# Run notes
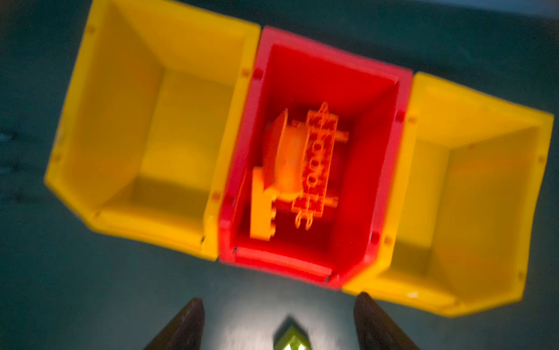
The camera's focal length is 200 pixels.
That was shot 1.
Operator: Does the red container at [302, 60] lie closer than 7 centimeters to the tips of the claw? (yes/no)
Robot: no
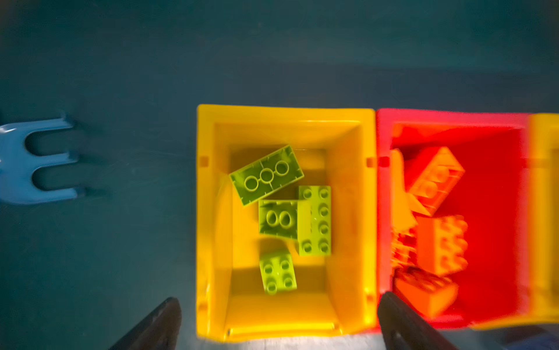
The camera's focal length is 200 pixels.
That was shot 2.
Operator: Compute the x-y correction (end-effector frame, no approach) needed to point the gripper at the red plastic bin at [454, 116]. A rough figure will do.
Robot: 13 centimeters right, 7 centimeters up
